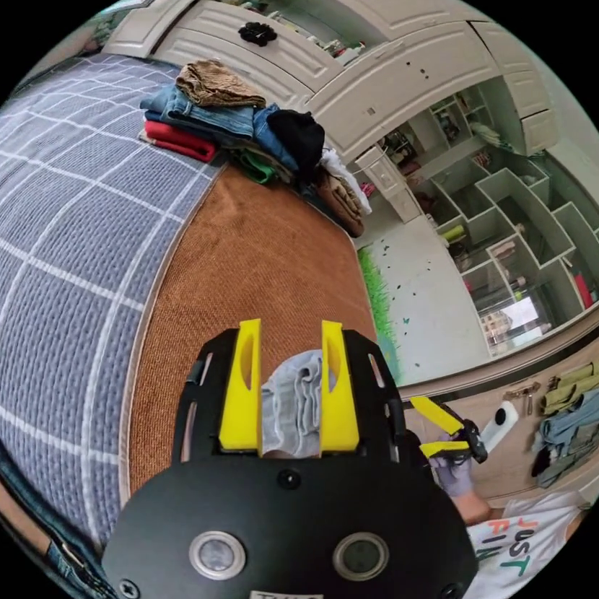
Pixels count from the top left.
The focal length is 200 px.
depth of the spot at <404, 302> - 2.55 metres.
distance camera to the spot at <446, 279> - 2.17 metres.
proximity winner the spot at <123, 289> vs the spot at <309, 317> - The spot at <123, 289>.
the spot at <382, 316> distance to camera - 2.72 metres.
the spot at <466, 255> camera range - 2.32 metres.
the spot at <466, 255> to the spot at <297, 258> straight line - 2.85 metres.
